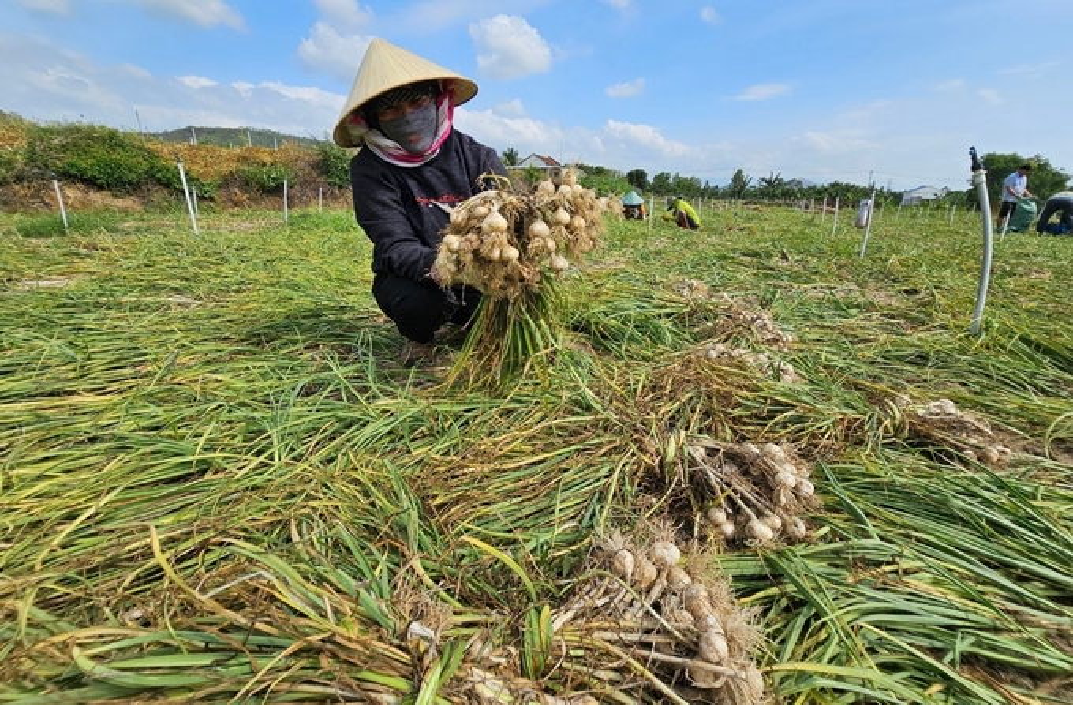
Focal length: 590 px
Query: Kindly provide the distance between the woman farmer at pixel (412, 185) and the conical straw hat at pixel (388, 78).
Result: 0.31 m
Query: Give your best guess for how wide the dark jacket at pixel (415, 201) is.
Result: 0.44 m
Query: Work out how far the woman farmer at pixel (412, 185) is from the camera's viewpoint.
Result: 1.78 m
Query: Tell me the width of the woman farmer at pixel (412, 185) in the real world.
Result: 0.45 m
